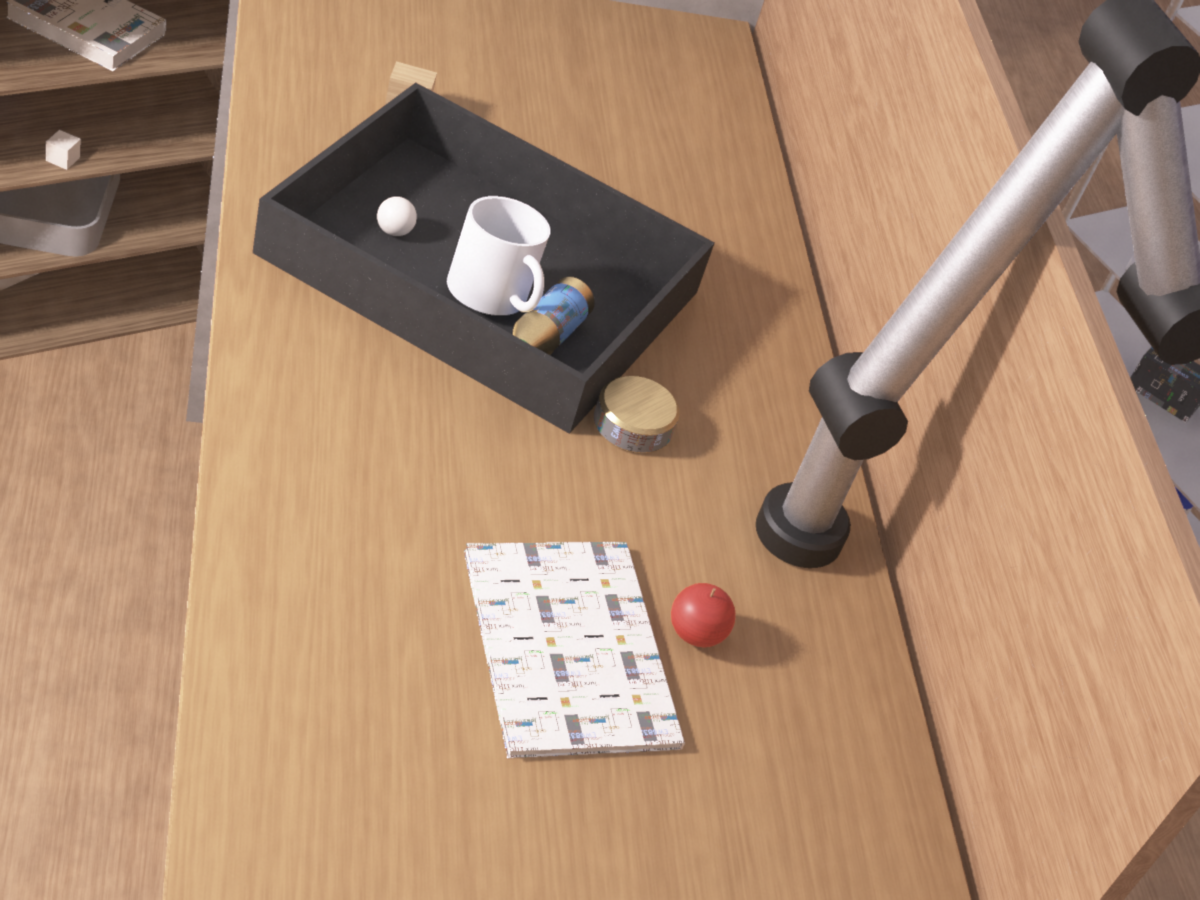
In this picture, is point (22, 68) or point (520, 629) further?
point (22, 68)

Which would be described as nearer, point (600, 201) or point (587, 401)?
point (587, 401)

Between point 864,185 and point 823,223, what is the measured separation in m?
0.130

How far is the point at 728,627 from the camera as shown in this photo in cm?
170.8

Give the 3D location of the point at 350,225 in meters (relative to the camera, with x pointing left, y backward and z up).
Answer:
(0.275, -2.038, 0.248)

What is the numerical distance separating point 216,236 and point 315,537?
1.126 m

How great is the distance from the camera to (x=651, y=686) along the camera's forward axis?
1.675m

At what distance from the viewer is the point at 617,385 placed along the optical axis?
1.909m

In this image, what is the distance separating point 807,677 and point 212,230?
1356mm

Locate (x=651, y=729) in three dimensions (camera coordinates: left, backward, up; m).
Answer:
(-0.046, -1.641, -0.248)

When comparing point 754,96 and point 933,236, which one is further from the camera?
point 754,96

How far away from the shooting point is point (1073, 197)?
3.160 metres

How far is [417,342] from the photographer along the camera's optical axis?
1.927 m

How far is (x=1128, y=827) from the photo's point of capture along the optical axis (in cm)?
138.7

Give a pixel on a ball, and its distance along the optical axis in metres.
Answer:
(396, 216), 2.013 metres

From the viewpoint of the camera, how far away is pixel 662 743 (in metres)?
1.633

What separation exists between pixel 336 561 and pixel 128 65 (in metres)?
1.316

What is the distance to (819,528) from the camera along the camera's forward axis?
5.976ft

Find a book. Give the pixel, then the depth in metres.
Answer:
(570, 649), 1.683 metres
